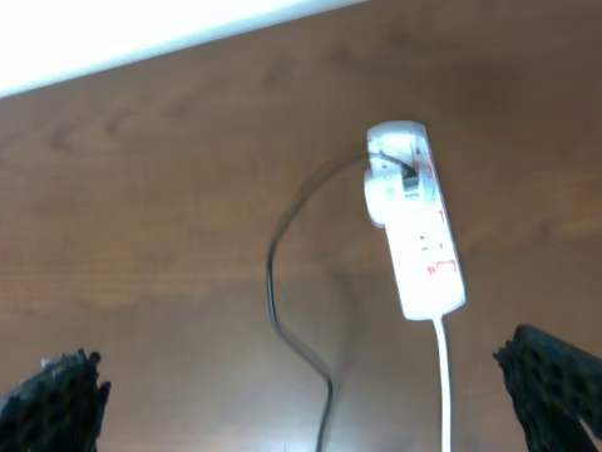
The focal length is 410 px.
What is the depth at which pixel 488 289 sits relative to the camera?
1.444 feet

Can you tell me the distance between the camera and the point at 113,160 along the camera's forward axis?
1.836 ft

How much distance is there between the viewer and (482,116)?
483mm

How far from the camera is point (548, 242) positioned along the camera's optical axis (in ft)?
1.446

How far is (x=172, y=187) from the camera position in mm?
533

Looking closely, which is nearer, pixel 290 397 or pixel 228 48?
pixel 290 397

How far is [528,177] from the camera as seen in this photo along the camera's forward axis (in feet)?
1.506

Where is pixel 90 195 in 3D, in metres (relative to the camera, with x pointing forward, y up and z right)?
(0.553, 0.043, -0.292)

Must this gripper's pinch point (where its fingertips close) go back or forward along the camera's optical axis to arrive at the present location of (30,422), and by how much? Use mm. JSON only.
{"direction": "back", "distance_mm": 25}

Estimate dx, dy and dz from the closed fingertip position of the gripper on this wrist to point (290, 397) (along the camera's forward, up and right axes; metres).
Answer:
(0.356, -0.155, -0.009)

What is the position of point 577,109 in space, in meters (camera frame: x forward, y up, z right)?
(0.465, 0.131, 0.312)

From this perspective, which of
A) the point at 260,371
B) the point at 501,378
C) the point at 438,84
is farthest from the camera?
the point at 438,84

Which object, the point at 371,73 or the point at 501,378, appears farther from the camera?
the point at 371,73

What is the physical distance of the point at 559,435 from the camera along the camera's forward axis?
8.2 cm

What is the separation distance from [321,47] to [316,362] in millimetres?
399

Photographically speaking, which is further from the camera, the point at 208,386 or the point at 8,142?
the point at 8,142

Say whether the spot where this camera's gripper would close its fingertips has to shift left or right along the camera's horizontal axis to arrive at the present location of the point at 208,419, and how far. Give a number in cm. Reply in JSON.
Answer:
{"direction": "left", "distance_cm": 10.2}

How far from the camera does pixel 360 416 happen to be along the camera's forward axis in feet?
1.426

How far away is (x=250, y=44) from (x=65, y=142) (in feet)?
0.996

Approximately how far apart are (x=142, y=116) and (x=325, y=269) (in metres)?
0.339

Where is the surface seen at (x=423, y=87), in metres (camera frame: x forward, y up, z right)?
(0.503, 0.170, 0.150)

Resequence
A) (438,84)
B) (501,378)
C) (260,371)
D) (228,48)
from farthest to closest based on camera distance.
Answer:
(228,48), (438,84), (260,371), (501,378)

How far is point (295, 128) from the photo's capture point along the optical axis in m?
0.521

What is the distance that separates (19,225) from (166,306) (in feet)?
0.867

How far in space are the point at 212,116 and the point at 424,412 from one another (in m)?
0.439

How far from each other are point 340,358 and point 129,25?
49.7cm

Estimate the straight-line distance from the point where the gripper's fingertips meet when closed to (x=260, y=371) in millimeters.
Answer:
393
